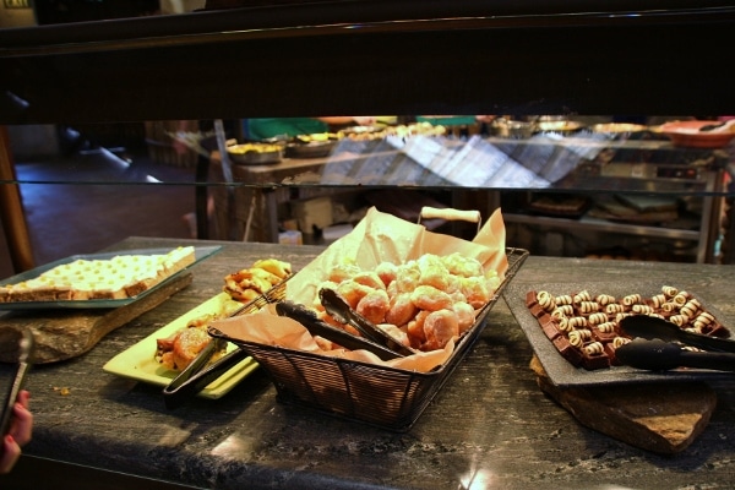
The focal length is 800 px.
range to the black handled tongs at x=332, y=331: 0.810 metres.
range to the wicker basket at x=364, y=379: 0.771 metres.
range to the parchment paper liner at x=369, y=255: 1.078 metres.
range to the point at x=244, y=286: 1.083 metres.
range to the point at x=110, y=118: 0.998 metres.
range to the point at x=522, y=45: 0.864 metres.
